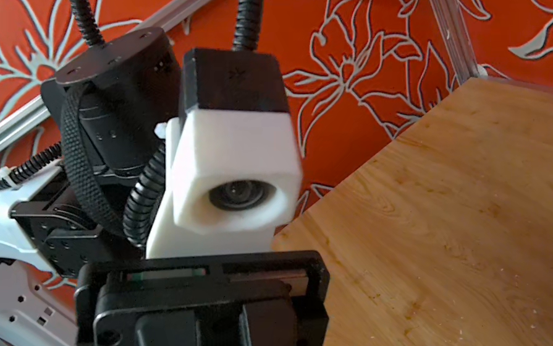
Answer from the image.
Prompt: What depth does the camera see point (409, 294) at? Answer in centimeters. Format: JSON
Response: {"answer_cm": 56.2}

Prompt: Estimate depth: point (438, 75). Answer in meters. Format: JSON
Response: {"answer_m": 0.901}

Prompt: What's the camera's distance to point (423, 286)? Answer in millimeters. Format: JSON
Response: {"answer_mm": 561}

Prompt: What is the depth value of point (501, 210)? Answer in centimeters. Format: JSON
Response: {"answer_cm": 58.1}

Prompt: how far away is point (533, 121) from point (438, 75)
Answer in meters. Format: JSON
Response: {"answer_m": 0.262}

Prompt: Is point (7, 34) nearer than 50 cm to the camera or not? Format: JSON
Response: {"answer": false}

